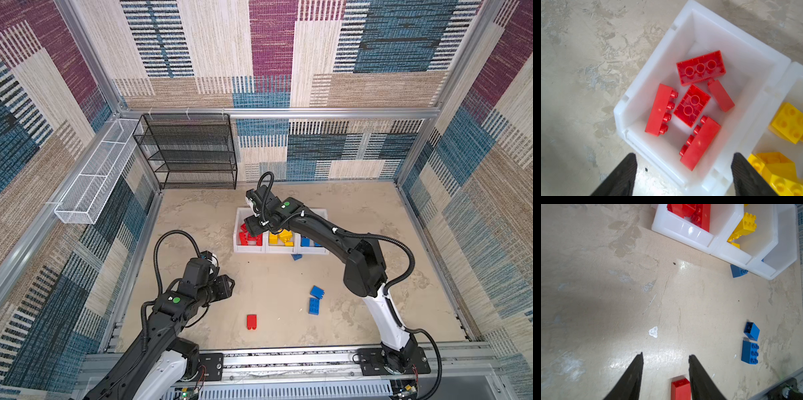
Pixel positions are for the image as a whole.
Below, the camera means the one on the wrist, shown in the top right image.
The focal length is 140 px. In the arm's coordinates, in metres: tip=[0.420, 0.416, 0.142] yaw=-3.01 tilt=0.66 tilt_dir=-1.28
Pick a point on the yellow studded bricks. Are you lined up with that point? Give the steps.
Yellow studded bricks: at (791, 191)
Spot straight below the gripper: (691, 136)
Gap right in the image ≈ 0.101 m
Gap up in the image ≈ -0.044 m
Image right, in the arm's axes = (cos(yaw), sin(yaw)) = (cos(-3.01), sin(-3.01)) = (-0.991, -0.131)
Image up, in the arm's axes = (-sin(yaw), cos(yaw)) = (0.131, -0.991)
Move = gap right * image right + gap up * image up = 0.101 * (-0.991, -0.131) + (-0.044) * (0.131, -0.991) = (-0.106, 0.030) m
Goal = tip + move = (0.420, 0.416) + (-0.106, 0.030) = (0.314, 0.446) m
Length of the move = sqrt((-0.106)^2 + 0.030^2) = 0.110 m
Lined up (within 0.02 m)? 0.110 >= 0.02, so no
